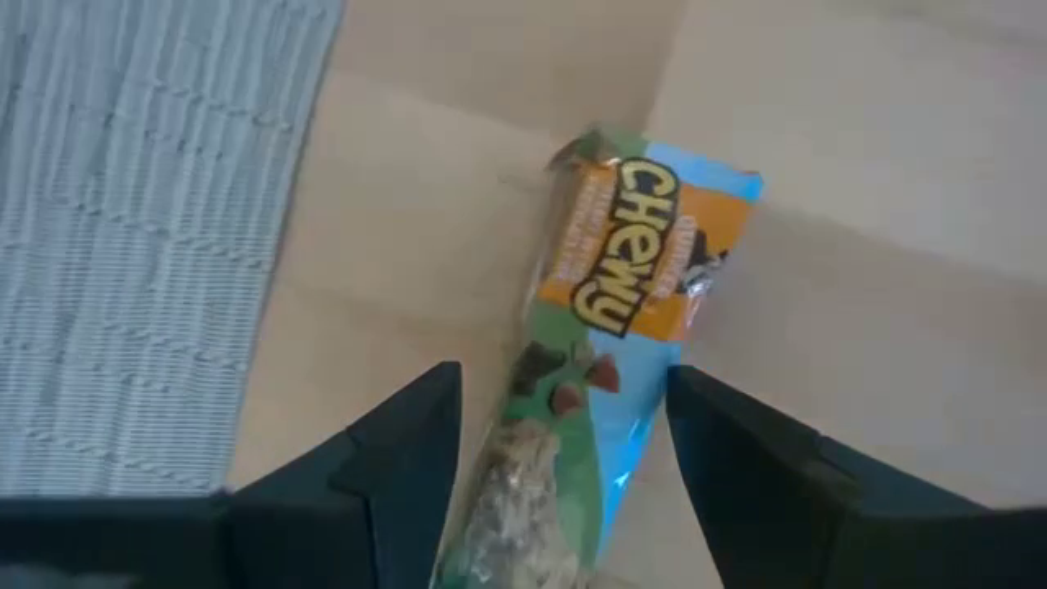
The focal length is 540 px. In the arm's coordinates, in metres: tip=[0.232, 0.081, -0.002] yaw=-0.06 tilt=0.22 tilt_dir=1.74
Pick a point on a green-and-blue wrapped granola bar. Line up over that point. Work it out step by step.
Green-and-blue wrapped granola bar: at (614, 354)
Where the gripper would land: (575, 386)
Offset right in the image ≈ 0.008 m
Offset up in the image ≈ 0.007 m
Image right, in the arm's axes = (cos(yaw), sin(yaw)) = (cos(-0.06), sin(-0.06)) = (0.998, -0.060)
Image up, in the arm's axes = (-sin(yaw), cos(yaw)) = (0.060, 0.998)
Move = offset right * image right + offset up * image up = 0.008 * (0.998, -0.060) + 0.007 * (0.060, 0.998) = (0.008, 0.007) m
New position = tip + move = (0.232, 0.081) + (0.008, 0.007) = (0.240, 0.088) m
Length of the move = sqrt(0.008^2 + 0.007^2) = 0.011 m
Lined up to begin with (within 0.02 m)? 0.011 < 0.02, so yes
